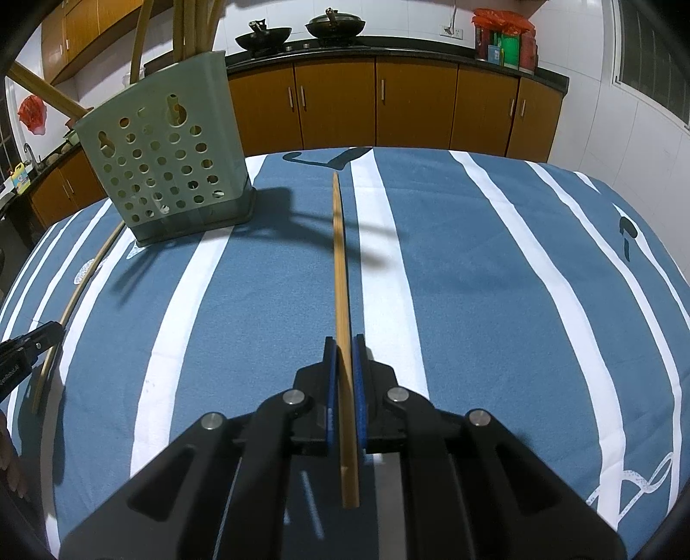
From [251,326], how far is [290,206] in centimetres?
12.1

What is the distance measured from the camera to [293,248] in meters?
0.187

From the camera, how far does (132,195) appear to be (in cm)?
16.6

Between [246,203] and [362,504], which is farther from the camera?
[246,203]

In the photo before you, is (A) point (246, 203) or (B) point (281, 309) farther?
(A) point (246, 203)

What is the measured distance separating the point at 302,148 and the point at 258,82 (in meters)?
0.450

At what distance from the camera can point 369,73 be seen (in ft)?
3.170

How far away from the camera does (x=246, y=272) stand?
0.570 feet

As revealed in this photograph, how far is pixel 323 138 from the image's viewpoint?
1.234 m

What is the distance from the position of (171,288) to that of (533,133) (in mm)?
1828

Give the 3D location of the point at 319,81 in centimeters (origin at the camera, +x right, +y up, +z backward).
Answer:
(-11.4, 94.7, -99.1)

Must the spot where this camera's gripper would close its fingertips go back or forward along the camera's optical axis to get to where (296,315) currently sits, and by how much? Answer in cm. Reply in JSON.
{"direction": "forward", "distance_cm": 2.1}

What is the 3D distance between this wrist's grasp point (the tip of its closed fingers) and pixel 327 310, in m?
0.031

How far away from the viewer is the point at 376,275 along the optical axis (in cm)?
16.7

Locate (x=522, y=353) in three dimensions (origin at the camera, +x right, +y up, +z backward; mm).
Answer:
(103, -41, -123)

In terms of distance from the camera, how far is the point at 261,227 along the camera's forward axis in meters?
0.206

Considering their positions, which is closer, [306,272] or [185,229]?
[306,272]

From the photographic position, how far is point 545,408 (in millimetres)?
99

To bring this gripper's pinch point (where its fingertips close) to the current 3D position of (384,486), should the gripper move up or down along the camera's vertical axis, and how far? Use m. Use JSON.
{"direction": "down", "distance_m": 0.052}

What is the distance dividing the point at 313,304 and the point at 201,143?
0.142 m

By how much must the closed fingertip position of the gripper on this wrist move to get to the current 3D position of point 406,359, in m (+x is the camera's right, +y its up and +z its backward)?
(0.031, -0.004, 0.001)

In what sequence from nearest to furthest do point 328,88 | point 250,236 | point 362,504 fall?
1. point 362,504
2. point 250,236
3. point 328,88

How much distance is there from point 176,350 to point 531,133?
1.833 metres

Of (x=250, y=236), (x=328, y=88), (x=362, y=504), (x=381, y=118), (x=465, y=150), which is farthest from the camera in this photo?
(x=465, y=150)

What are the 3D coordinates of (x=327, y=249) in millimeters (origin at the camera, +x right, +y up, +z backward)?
(-11, 22, -184)

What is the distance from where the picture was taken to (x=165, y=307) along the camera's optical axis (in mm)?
156

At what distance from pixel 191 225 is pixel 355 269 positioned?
0.153 meters
